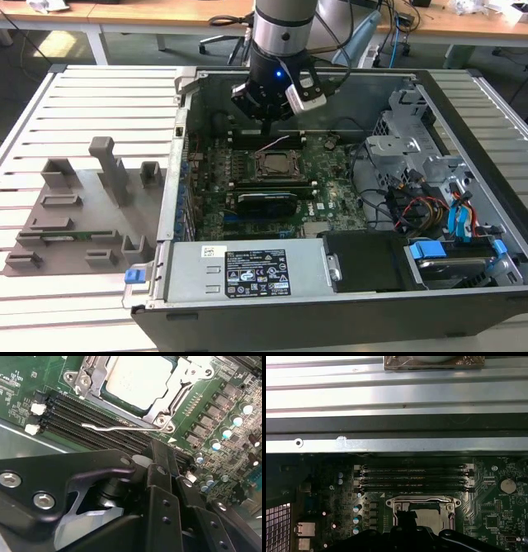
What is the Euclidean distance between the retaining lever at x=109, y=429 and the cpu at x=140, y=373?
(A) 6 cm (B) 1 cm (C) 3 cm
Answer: A
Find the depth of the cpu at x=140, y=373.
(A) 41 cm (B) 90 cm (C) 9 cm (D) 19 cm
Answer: D
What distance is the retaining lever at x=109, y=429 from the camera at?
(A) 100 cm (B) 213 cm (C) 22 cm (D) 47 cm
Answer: C
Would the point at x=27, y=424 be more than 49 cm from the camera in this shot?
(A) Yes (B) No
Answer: B
